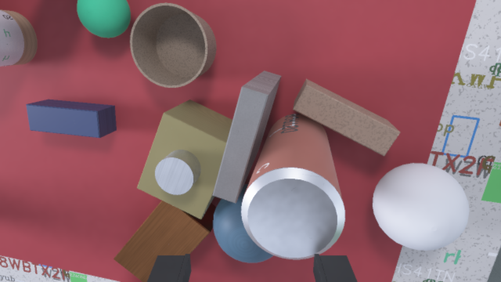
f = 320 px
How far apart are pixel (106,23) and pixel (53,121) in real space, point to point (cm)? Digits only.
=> 10.6
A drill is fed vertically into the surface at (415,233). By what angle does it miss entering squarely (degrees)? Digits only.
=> 23
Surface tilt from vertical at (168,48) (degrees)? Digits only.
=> 90
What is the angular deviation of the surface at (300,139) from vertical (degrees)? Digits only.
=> 0
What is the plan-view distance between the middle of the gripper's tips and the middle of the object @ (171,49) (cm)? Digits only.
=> 13.1
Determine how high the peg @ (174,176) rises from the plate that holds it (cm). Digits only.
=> 1.8
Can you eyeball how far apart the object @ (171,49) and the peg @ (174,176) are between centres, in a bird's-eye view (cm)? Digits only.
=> 9.0
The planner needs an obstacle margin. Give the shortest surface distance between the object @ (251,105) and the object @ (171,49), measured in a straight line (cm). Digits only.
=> 4.1
